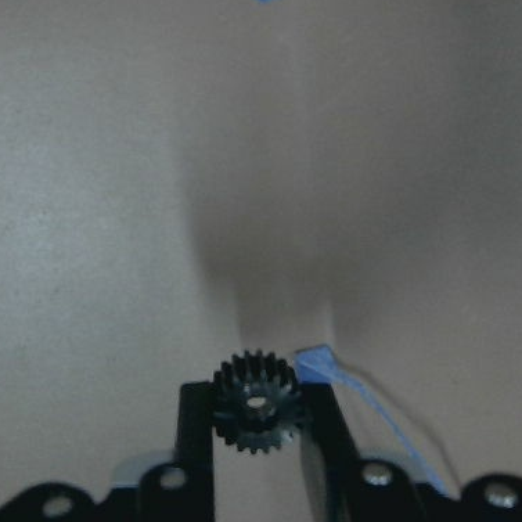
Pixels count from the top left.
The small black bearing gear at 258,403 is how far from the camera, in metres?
0.154m
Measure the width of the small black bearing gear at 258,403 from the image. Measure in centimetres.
2.0cm
